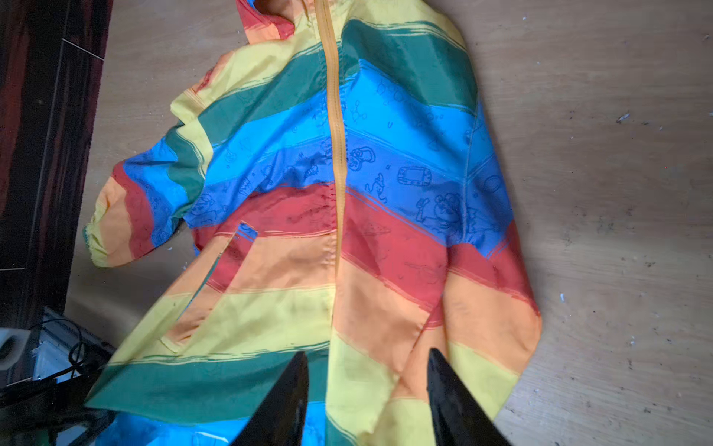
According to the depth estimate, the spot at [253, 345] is 277 mm from the camera.
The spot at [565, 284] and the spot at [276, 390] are 228 mm apart.
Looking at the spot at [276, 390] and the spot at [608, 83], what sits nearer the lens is the spot at [276, 390].
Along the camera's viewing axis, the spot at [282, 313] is 276 mm out.
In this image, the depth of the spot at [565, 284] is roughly 201 mm.
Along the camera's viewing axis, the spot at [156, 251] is 412 mm out.
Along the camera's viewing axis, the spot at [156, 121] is 446 mm out.
